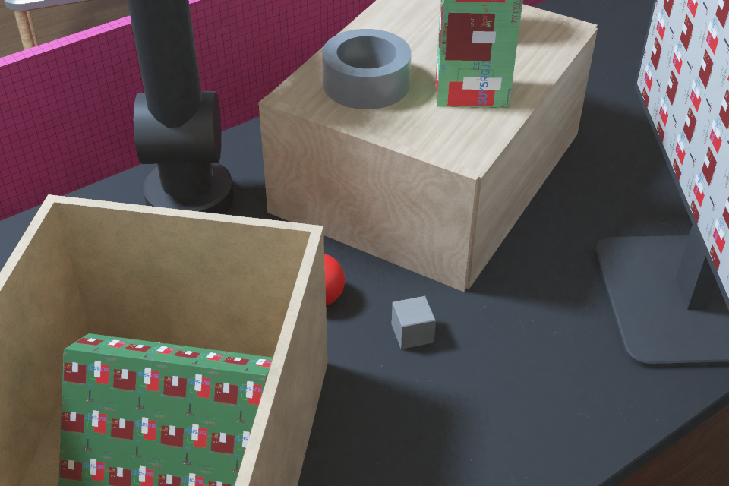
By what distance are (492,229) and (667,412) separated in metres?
0.311

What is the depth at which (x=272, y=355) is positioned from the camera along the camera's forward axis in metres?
1.152

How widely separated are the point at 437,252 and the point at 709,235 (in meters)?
0.325

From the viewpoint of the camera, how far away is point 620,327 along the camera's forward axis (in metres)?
1.193

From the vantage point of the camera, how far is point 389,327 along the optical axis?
1.204m

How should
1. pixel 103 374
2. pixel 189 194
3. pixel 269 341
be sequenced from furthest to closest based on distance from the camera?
pixel 189 194 → pixel 269 341 → pixel 103 374

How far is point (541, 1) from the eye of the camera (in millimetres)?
1897

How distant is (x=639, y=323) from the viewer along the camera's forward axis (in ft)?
3.927

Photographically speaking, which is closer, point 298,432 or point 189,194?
point 298,432

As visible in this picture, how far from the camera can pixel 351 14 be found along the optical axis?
5.301 ft

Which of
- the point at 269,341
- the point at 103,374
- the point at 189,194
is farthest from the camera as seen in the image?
the point at 189,194

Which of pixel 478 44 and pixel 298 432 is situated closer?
pixel 298 432

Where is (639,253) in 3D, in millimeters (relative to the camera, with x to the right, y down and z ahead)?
(363, 14, 1289)

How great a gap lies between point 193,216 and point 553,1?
40.12 inches

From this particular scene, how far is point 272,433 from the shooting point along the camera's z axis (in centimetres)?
86.4

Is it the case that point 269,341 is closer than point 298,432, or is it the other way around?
point 298,432

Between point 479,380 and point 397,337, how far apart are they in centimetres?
11.3

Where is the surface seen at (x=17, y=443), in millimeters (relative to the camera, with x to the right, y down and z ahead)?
(-361, 208, 1015)

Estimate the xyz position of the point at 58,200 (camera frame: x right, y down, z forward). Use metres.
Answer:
(-0.325, -0.045, 1.038)

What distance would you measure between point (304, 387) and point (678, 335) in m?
0.476

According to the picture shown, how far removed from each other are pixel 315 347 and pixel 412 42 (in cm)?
49.5

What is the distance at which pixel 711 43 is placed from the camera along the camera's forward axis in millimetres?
1092

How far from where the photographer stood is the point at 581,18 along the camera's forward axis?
1746mm
